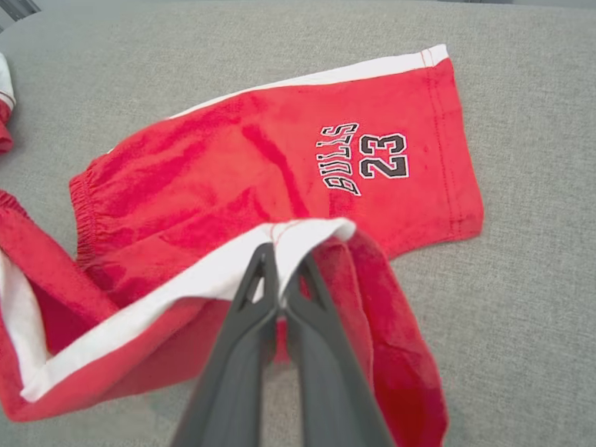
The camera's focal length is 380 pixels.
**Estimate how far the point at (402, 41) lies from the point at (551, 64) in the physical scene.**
I'd say 109 mm.

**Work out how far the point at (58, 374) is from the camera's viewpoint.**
Approximately 144 mm.

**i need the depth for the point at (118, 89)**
The camera is 355 mm from the point at (118, 89).

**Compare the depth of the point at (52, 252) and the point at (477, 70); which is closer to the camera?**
Should be the point at (52, 252).

